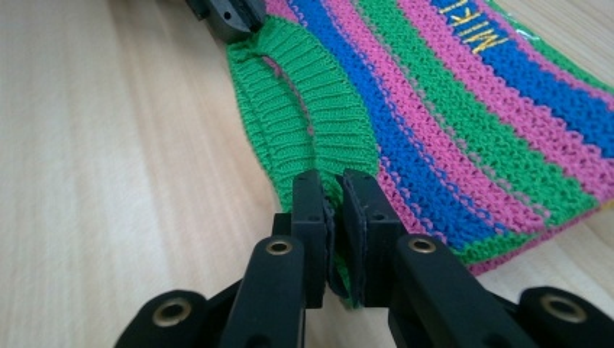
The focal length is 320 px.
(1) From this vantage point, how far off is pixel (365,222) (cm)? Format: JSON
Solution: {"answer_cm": 7.3}
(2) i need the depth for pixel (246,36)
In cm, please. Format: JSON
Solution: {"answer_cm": 14.7}
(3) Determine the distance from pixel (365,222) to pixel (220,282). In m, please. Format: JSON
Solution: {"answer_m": 0.060}
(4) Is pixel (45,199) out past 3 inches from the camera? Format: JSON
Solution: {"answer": true}
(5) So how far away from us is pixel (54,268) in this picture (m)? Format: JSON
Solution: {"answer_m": 0.108}
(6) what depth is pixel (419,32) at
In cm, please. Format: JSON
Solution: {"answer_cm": 13.6}
